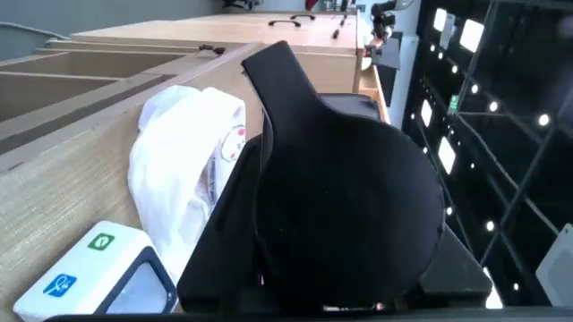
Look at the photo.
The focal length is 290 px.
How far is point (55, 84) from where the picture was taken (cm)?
58.2 cm
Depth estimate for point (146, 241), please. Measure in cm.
28.2 cm
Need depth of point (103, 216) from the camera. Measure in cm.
29.6 cm
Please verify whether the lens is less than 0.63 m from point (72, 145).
Yes
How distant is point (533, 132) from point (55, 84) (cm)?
487.0 cm
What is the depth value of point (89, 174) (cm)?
27.5 cm
